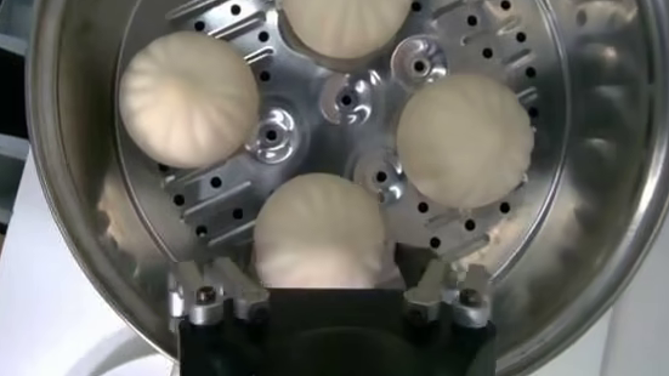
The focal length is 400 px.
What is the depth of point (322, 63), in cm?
24.6
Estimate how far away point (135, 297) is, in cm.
17.9
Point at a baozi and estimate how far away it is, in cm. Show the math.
Pixel: (321, 229)
Endpoints: (254, 231), (386, 231)
Apparent size = 386 − 254 = 132 px
Actual size ≈ 7.8 cm
Distance = focal length × actual size ÷ apparent size = 400 × 7.8 ÷ 132 = 23.6 cm
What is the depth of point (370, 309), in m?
0.152
